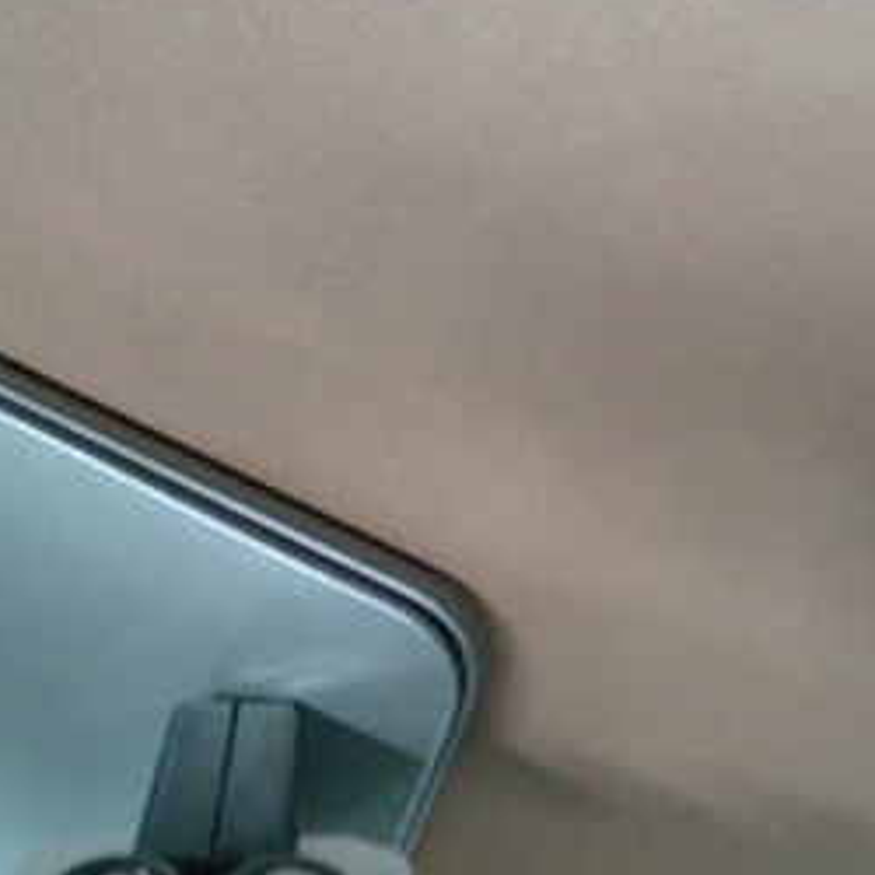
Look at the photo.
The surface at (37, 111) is 0 centimeters above the table.
